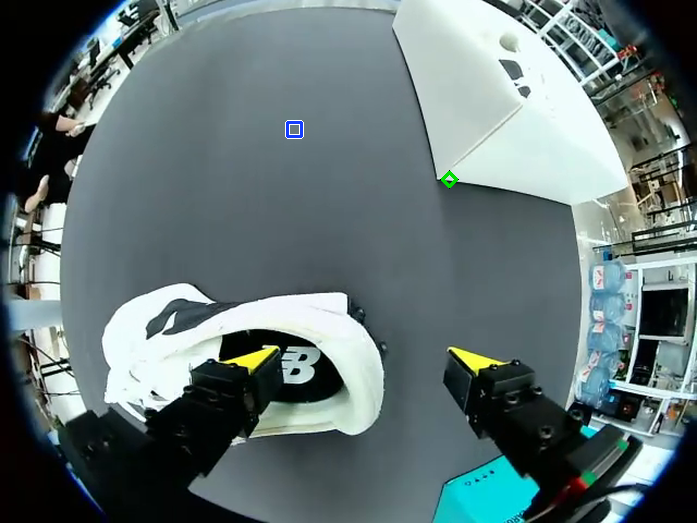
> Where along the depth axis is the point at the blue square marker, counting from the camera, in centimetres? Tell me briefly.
About 20.6 cm from the camera.
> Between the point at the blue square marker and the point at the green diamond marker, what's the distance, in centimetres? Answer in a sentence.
It comes to 17.6 cm.
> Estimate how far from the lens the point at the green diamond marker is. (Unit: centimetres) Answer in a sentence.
It's roughly 22.3 cm from the lens.
